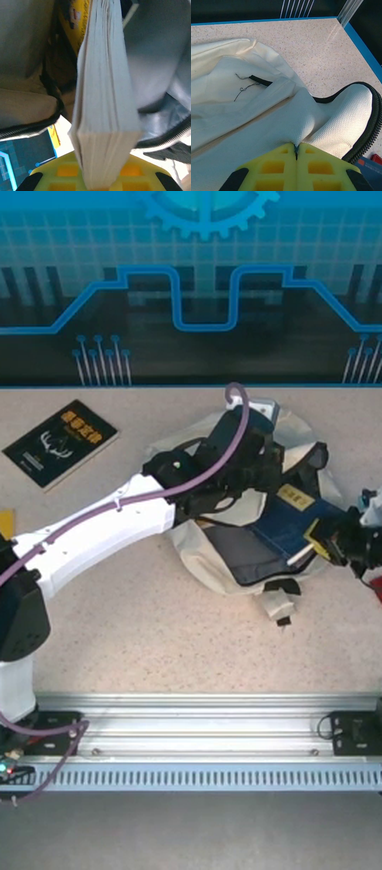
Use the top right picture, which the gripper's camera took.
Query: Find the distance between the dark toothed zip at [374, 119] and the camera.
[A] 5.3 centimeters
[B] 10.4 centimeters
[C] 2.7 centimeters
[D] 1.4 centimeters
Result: [B] 10.4 centimeters
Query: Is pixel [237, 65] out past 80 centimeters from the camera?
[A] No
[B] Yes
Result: [A] No
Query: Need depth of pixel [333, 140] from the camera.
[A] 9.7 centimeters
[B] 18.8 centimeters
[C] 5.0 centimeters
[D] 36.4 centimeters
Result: [A] 9.7 centimeters
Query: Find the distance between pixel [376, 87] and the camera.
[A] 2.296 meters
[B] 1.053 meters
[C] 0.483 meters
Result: [C] 0.483 meters
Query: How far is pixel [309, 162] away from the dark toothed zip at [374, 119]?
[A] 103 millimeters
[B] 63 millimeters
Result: [B] 63 millimeters
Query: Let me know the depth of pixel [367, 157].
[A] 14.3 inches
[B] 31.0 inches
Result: [A] 14.3 inches
